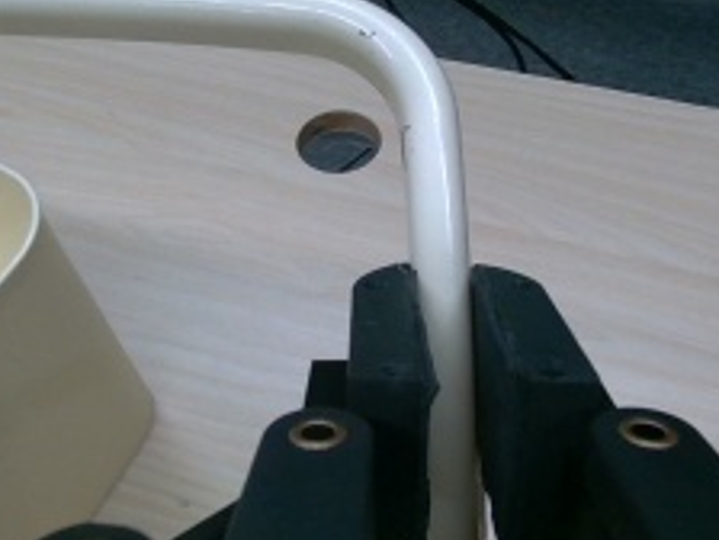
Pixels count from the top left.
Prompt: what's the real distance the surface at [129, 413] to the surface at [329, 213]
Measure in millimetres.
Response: 149 mm.

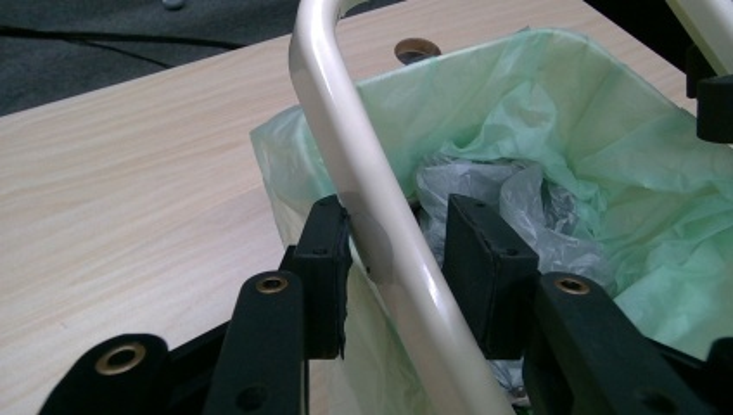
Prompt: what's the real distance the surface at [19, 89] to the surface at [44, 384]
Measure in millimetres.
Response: 1347 mm.

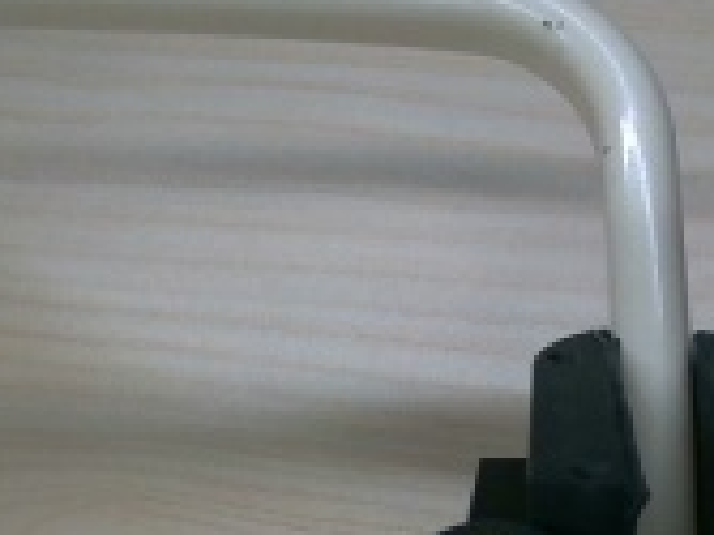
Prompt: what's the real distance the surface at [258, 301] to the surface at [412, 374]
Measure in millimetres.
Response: 38 mm.

